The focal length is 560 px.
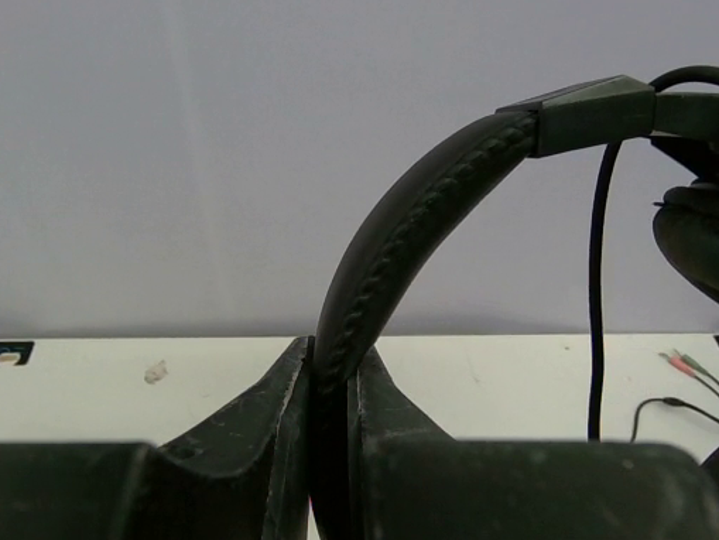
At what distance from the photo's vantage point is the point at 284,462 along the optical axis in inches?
3.42

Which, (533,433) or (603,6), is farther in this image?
(533,433)

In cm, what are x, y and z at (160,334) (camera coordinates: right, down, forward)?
(-24.9, 8.1, 68.8)

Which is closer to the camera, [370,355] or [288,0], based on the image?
[370,355]

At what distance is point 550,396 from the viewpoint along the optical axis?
656 millimetres

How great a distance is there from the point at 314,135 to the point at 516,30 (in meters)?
0.185

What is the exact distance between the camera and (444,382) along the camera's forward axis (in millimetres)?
662

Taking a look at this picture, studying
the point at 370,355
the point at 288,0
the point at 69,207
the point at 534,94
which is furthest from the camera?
the point at 69,207

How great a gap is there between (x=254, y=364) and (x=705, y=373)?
562 mm

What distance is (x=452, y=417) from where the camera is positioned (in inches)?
24.85

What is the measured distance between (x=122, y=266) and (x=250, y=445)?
57.7 cm

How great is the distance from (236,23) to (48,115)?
18.1cm

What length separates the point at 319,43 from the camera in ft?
1.424

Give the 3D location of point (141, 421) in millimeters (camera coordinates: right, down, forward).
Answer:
(-241, 169, 605)

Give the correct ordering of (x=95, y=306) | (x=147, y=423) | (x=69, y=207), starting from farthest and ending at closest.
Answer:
1. (x=95, y=306)
2. (x=147, y=423)
3. (x=69, y=207)

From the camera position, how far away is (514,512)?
0.031 m

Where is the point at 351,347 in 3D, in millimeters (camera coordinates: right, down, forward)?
(-2, 16, 112)

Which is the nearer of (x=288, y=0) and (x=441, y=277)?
(x=288, y=0)

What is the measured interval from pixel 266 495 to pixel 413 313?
2.039ft

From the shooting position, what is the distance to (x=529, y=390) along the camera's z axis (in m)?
0.661

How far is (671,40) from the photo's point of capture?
1.462 ft

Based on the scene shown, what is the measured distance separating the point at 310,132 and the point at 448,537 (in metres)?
0.484

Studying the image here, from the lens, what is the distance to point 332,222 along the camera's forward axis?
0.573 metres
